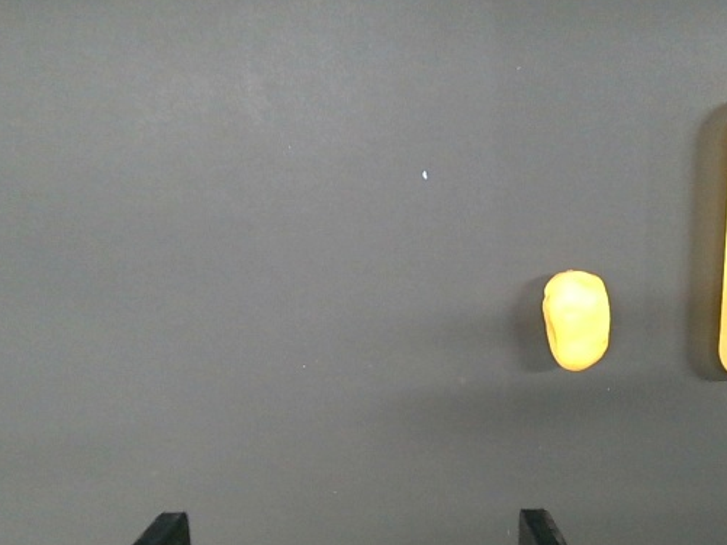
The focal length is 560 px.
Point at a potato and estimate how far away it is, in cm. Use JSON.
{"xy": [576, 318], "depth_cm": 48.7}
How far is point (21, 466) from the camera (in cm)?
59.5
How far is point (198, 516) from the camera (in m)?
0.61
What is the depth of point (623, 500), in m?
0.59
